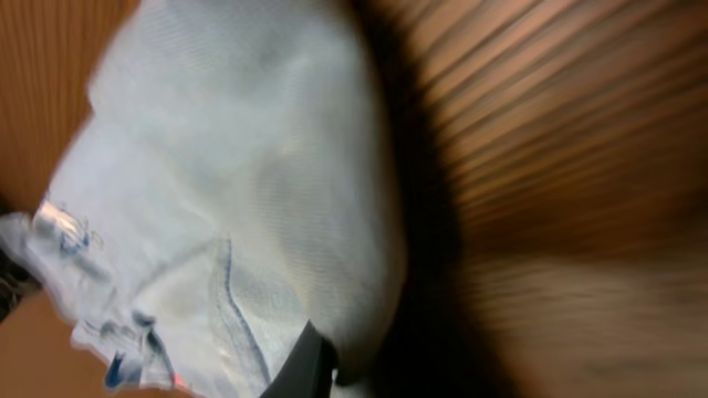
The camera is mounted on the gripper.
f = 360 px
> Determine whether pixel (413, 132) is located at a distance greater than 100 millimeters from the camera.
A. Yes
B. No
B.
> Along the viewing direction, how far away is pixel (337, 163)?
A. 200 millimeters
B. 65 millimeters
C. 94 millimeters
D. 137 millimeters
C.
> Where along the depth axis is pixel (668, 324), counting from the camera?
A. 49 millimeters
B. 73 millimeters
B.
